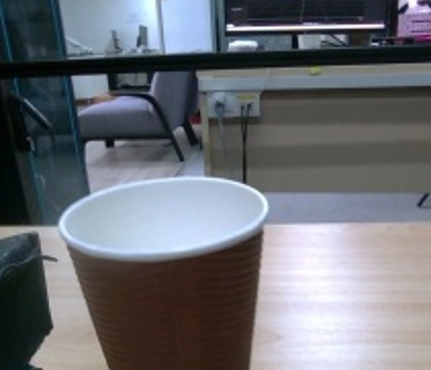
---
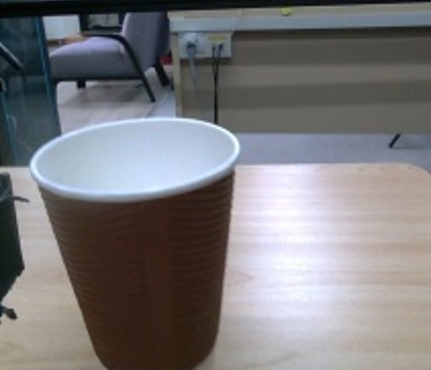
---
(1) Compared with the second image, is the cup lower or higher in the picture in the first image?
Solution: Lower.
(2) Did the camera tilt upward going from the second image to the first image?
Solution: Yes.
